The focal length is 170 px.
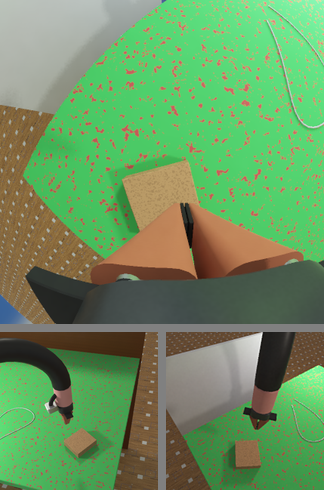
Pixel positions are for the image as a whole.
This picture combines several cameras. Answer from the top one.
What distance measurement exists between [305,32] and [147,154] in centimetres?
39.9

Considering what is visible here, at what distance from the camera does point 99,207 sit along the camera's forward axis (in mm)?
254

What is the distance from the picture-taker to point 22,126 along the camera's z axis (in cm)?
116.9

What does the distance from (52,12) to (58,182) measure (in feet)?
1.411

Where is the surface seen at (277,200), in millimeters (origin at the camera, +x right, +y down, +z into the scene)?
(189, 65, 235)

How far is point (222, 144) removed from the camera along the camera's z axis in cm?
23.1

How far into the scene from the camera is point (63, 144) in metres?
0.245

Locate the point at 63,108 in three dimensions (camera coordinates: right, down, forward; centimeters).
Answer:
(-15.9, -8.5, 23.8)

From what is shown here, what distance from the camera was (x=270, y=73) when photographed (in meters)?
0.211

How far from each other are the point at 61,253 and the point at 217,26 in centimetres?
186.2

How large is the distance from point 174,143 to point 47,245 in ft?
5.853

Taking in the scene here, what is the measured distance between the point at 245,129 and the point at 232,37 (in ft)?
0.496

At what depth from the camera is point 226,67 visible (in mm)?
216

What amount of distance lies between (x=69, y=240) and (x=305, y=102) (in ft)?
5.549

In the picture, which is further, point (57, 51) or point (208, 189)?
point (57, 51)

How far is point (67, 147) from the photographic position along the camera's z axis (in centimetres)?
24.5

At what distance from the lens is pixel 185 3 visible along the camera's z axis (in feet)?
0.667

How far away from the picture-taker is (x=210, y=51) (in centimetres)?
21.4

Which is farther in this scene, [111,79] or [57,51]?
[57,51]

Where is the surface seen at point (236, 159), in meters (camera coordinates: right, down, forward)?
(0.107, -0.003, 0.232)
